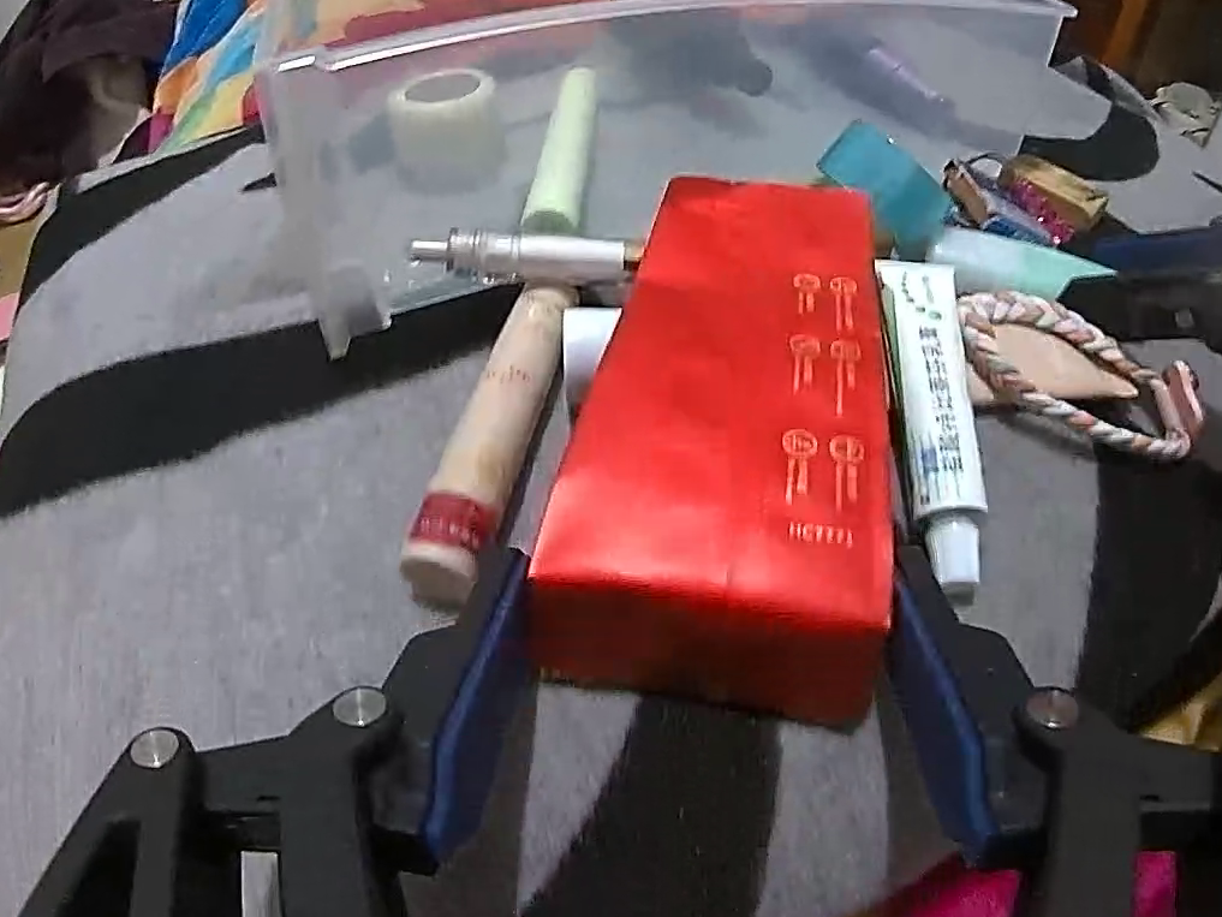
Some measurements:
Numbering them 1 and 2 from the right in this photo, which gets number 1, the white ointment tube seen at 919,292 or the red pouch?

The white ointment tube.

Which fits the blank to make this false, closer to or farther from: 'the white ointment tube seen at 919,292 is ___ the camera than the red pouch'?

Closer to.

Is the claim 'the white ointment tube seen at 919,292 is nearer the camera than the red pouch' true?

No.

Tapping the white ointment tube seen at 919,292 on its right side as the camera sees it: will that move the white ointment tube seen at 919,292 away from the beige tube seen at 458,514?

No.

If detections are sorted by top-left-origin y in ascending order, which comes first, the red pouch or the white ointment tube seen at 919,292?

The white ointment tube.

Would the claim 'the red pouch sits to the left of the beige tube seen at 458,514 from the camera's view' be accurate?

No.

